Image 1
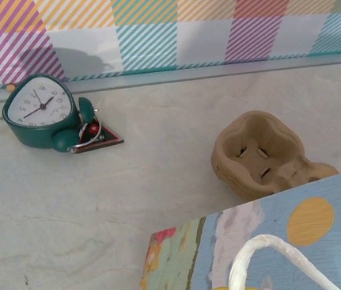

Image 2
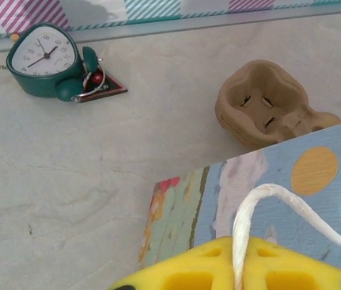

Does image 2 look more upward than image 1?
no
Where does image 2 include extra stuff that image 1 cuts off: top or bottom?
bottom
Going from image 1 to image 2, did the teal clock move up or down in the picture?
up
